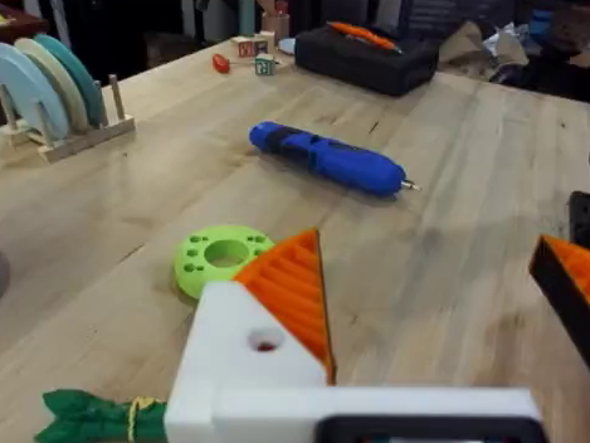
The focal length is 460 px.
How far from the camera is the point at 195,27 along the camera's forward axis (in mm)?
3297

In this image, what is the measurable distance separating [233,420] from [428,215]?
43.1 centimetres

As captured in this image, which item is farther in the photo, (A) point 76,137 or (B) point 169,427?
(A) point 76,137

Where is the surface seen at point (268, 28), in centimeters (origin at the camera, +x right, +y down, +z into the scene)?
(-5.6, -41.7, 99.9)

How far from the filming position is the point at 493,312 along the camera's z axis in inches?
15.18

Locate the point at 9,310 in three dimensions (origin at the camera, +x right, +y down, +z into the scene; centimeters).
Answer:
(-22.2, 6.9, 37.1)

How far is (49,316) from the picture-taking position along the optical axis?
14.43 inches

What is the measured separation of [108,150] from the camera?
0.587 metres

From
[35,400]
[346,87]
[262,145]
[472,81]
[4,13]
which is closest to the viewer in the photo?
[35,400]

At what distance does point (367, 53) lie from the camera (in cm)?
79.1

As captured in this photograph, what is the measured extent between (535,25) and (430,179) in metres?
1.450

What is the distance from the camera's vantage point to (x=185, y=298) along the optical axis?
1.270 ft

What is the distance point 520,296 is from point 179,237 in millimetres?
324

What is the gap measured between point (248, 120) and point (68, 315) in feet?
1.316

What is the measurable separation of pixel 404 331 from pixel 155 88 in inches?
23.36

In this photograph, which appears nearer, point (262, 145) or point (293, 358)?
point (293, 358)

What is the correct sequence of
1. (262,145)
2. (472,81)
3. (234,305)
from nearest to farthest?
1. (234,305)
2. (262,145)
3. (472,81)

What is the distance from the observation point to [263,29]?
3.307 feet

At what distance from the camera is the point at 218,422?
4.27 inches

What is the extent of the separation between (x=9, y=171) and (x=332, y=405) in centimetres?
55.3

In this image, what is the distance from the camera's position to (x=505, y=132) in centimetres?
69.5

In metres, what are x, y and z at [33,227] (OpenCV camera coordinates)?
(-0.250, 0.005, 0.457)
